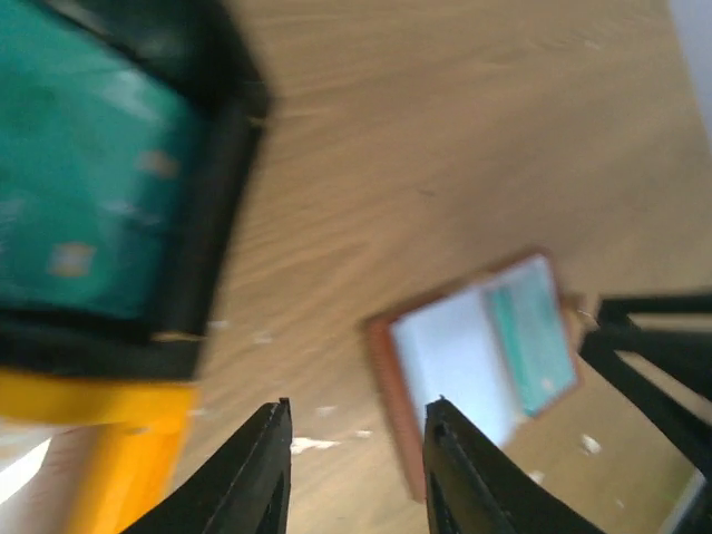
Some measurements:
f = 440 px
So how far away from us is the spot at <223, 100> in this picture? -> Looks like 6.9 inches.
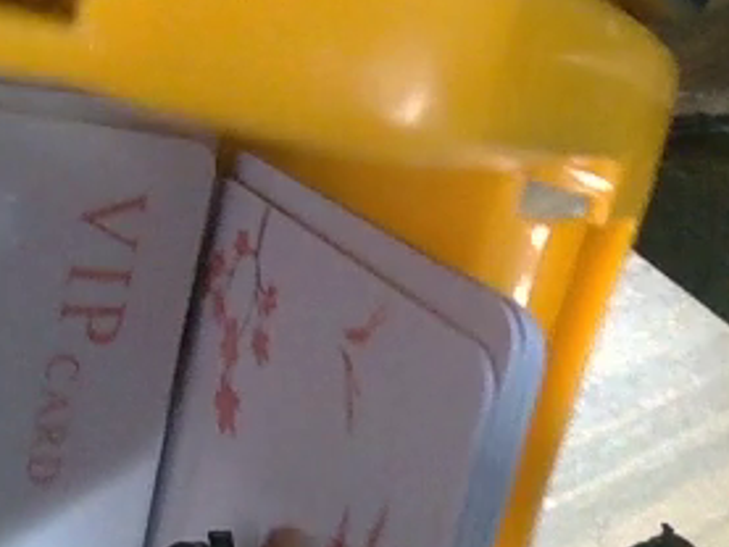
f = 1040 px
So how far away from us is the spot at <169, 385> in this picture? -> Looks like 4.3 inches.
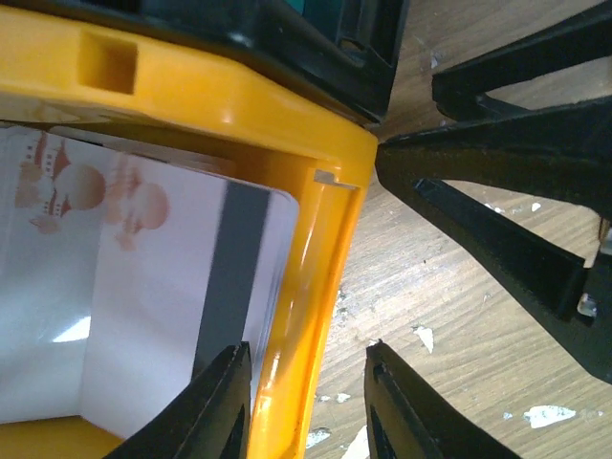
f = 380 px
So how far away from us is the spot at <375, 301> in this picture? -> Looks like 6.1 inches.
